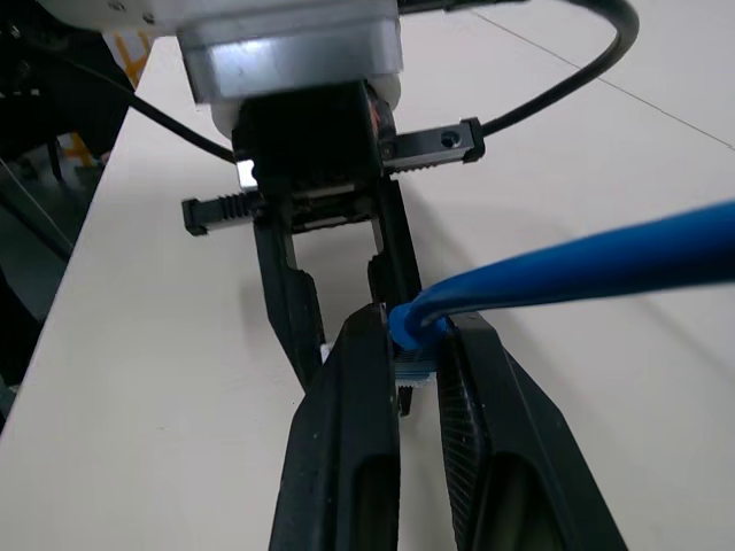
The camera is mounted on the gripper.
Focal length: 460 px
Checking: how far is the surface at (349,417) from my camera right now?
1: 9.2 centimetres
2: 6.3 centimetres
-> 2
Find which of the surface at (356,207) and the surface at (517,328) lies farther from the camera.
1: the surface at (517,328)
2: the surface at (356,207)
-> 1
the depth at the surface at (238,150)?
1: 14.0 centimetres
2: 20.1 centimetres
-> 1
Tell me the distance from the camera to the surface at (571,79).
1: 10.0 centimetres
2: 6.0 centimetres
3: 16.5 centimetres
4: 27.5 centimetres
-> 3
